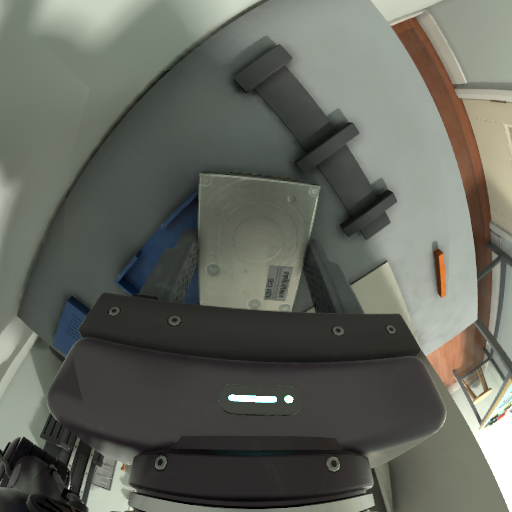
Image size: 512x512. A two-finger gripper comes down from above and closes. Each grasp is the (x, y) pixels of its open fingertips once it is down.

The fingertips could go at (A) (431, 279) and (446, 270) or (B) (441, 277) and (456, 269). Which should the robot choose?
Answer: A

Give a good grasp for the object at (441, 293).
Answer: [[428, 279], [448, 267]]

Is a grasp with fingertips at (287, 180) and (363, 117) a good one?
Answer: Yes

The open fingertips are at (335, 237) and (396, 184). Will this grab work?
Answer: No

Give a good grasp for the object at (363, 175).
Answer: [[291, 175], [357, 118]]

